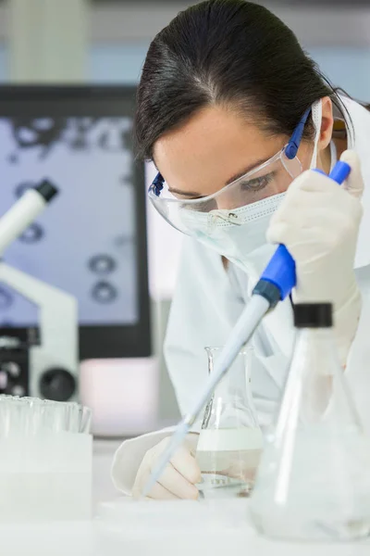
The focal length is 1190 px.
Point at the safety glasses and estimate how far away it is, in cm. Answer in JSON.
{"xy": [237, 189], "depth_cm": 101.3}
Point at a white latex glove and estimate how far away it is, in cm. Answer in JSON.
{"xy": [324, 244], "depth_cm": 81.2}
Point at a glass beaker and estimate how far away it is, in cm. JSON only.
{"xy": [229, 432], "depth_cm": 80.8}
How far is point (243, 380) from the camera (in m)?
0.838
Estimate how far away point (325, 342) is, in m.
0.645
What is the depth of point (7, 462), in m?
0.730
